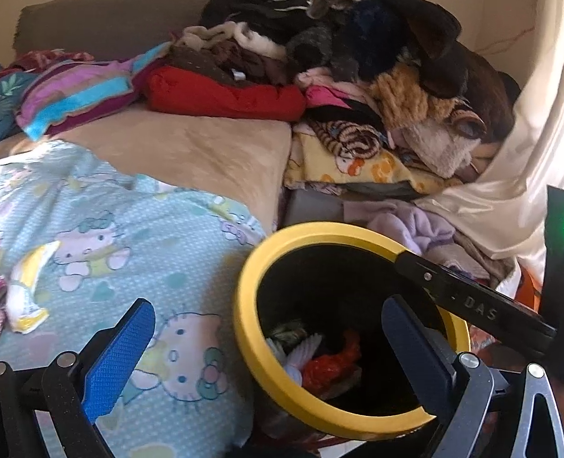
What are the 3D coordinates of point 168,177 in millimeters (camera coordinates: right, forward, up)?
(-190, 437, 87)

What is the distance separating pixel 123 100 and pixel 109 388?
85.7cm

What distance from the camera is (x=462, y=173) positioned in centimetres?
78.8

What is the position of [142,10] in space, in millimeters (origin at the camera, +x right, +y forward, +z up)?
(-734, 1023, 1200)

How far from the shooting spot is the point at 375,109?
0.82m

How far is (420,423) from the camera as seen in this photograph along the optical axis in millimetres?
167

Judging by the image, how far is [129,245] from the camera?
0.29 metres

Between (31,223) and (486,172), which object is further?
(486,172)

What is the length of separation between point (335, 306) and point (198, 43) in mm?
903

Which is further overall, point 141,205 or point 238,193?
point 238,193

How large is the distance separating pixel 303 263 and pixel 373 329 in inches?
6.48

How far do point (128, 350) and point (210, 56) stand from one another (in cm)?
92.7

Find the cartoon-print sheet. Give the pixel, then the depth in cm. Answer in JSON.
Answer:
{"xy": [84, 219], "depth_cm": 29.5}

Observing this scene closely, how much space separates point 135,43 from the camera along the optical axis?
3.588 feet

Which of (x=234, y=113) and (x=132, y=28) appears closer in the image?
(x=234, y=113)

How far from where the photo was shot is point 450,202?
0.76 metres

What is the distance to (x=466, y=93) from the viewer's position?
0.72 meters

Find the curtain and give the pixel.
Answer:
(546, 120)

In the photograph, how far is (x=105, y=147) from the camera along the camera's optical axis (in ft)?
1.63
